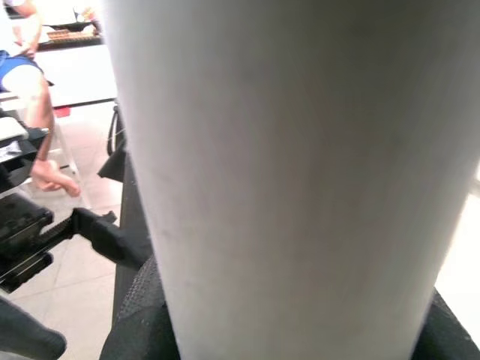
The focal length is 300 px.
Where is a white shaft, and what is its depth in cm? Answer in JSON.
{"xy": [292, 181], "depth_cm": 4.2}
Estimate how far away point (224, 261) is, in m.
0.05
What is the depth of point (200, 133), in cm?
4.2
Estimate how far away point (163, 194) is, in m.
0.05
